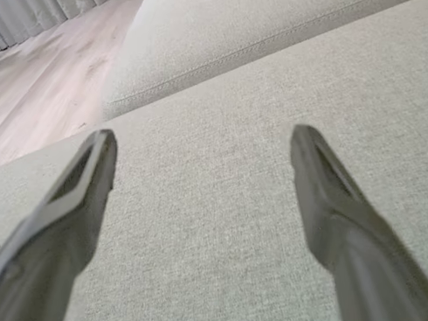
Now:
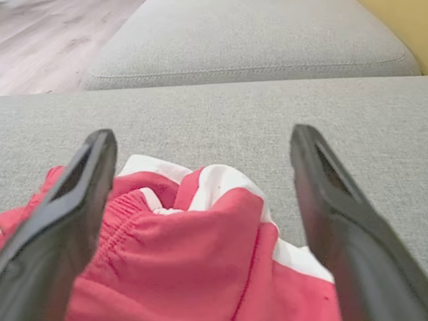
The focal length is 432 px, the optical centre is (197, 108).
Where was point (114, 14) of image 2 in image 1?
[121, 27]
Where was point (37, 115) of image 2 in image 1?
[56, 169]
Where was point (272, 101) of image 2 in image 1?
[288, 75]
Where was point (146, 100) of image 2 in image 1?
[158, 116]
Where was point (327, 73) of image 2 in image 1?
[343, 17]
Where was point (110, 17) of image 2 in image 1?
[118, 31]
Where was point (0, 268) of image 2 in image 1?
on the gripper
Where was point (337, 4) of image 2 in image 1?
out of view
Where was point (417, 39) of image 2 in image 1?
out of view
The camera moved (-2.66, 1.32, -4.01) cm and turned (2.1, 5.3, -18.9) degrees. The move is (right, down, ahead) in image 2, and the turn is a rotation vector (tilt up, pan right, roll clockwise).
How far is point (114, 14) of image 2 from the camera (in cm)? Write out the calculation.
Same point in image 1: (121, 27)
Lens distortion: small
Without the rotation = (121, 27) rotated by (-2.1, -5.3, 18.9) degrees = (109, 15)
Disparity in x = 109 - 114 = -5 px, too small to triangulate
Depth ≈ 273.1 cm
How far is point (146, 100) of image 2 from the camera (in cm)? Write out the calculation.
Same point in image 1: (158, 116)
Lens distortion: small
Without the rotation = (158, 116) rotated by (-2.1, -5.3, 18.9) degrees = (115, 112)
Disparity in x = 115 - 146 = -31 px
Pixels from centre = 115 - 197 = -82 px
Depth = (focal length · move right - pixels from centre · move ahead) / disparity = (432 · (-2.66) - (-82) · (-4.01)) / (-31) = (-1149.12 - 328.82) / (-31) = -1477.94 / (-31) = 47.7 cm
